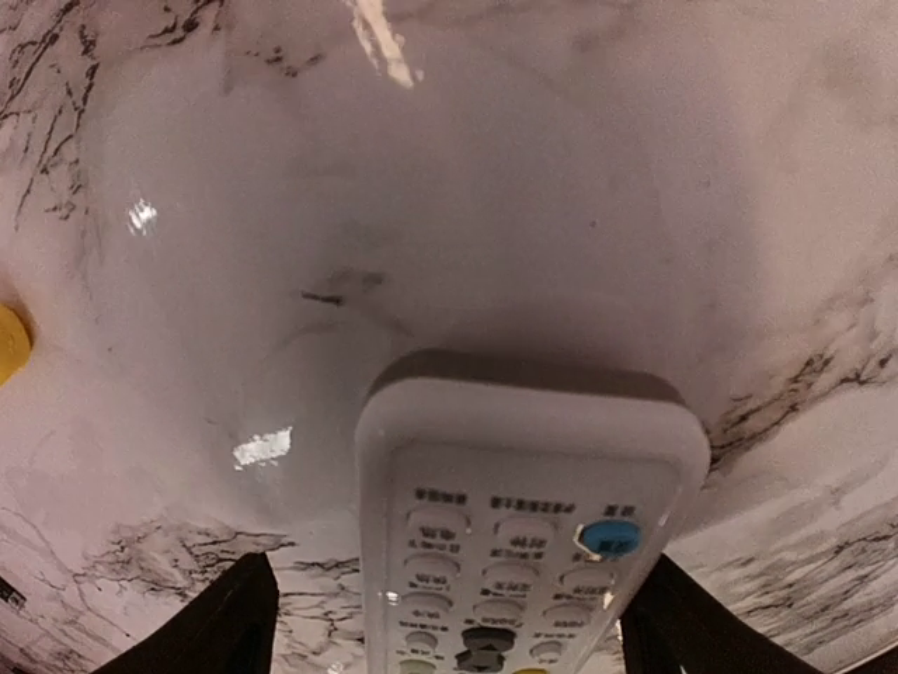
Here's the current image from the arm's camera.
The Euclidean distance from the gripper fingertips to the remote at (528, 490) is 4.7 centimetres.
